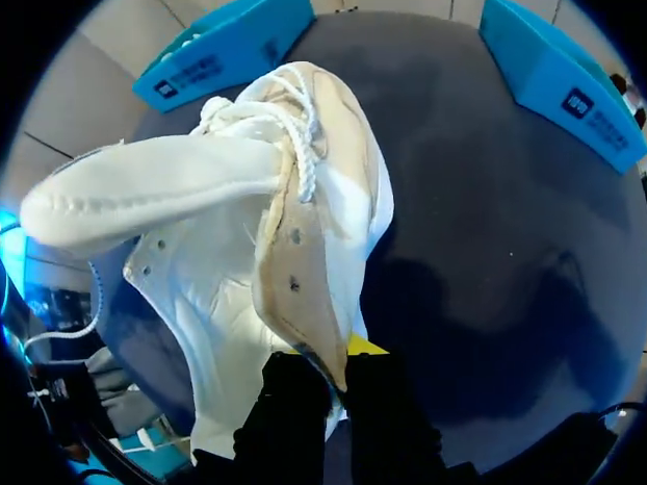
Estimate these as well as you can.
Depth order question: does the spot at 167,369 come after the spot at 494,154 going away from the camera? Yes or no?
yes
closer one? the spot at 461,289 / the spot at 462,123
spot at 461,289
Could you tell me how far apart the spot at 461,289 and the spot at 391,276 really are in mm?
71
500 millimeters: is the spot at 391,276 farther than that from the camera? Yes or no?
no
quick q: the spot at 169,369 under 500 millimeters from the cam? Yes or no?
yes
